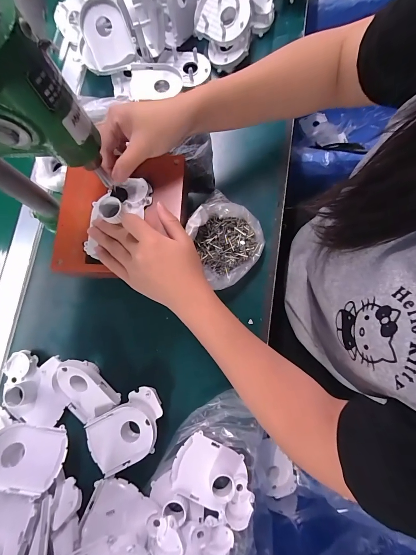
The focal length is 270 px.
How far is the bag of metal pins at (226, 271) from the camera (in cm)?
36.3
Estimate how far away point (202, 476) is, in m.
0.300
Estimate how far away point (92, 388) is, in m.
0.320
